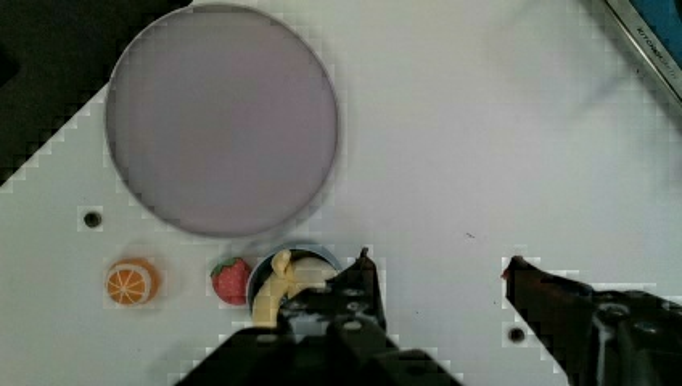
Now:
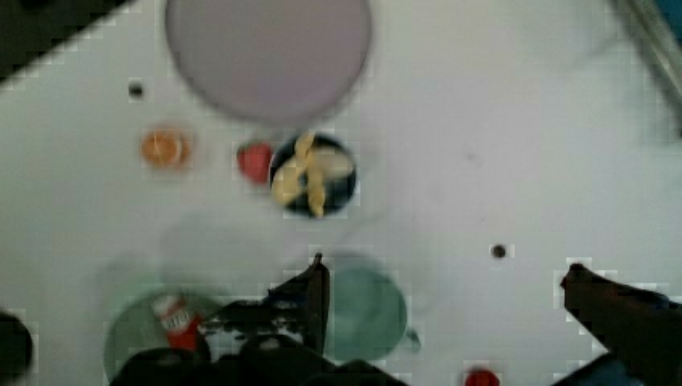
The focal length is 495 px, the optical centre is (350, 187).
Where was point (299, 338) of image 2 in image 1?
on the gripper
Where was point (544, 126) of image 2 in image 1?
out of view
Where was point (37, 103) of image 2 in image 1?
out of view
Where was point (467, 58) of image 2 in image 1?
out of view
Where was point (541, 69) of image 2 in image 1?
out of view
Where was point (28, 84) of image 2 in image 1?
out of view
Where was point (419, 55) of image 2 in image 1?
out of view
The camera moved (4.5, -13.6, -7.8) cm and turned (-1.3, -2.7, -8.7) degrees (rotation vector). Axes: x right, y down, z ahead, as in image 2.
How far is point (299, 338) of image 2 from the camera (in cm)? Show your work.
In image 1: it moves with the camera, so can't triangulate
Estimated depth ≈ 11.1 cm
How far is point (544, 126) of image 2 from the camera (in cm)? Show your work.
In image 1: out of view, so can't triangulate
Estimated depth ≈ 60.9 cm
